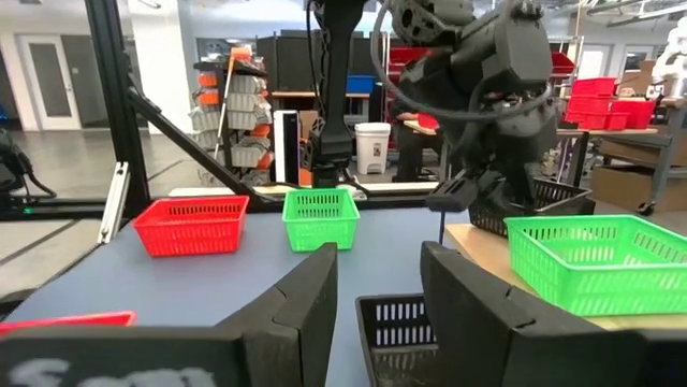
Q: Align with the black basket at column 487, row 215: left or right? Reply in plain English.
A: From the hand's current position, the black basket at column 487, row 215 is to the right.
Q: Looking at this frame, should the TCP go left to align with the red basket at column 189, row 226?
A: yes
Q: Would moving the gripper 30 inches in its pointing direction leave it still before the red basket at column 189, row 226?
A: no
Q: From the jaws, how far left or right is the green basket at column 333, row 224? Roughly is fine. Reply in plain English.
A: Lining my fingers up with the green basket at column 333, row 224 takes a sideways move of 1 inch to the left.
